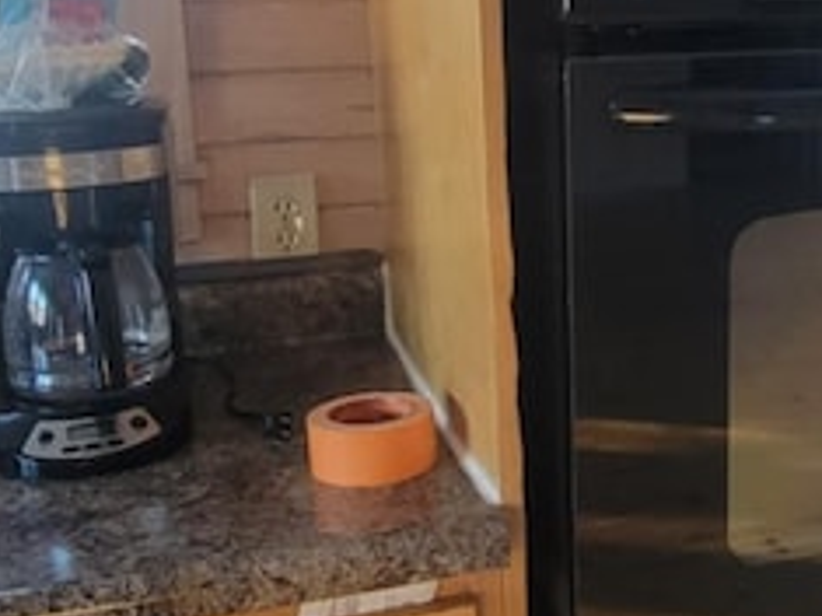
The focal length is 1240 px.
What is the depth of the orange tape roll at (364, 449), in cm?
106.0
